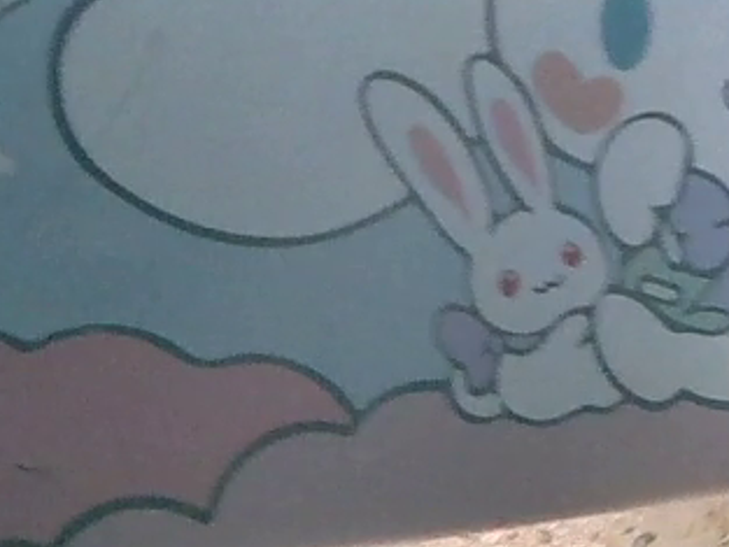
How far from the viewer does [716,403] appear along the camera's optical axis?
0.087 m

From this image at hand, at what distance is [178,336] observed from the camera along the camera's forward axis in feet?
0.226

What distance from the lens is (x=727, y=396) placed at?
8.8 centimetres

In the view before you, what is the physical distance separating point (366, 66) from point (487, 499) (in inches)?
1.53

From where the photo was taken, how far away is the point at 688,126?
0.266 feet

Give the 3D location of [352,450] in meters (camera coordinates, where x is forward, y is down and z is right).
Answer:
(0.075, 0.014, -0.001)

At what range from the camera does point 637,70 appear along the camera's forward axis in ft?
0.257

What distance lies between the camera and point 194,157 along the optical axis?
0.222 ft

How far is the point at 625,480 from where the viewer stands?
85 millimetres

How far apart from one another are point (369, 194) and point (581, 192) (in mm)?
20

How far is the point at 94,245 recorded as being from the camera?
0.066 metres

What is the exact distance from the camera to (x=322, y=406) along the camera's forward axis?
0.240 ft

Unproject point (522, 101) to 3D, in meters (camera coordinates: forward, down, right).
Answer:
(0.075, -0.015, 0.013)

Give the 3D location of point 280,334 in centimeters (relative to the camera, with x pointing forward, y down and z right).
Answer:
(7.1, 0.5, -0.6)

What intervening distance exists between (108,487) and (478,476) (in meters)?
0.030

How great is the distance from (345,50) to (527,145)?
0.058 ft

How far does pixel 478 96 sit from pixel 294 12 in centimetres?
1.7

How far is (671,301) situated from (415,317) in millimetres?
26
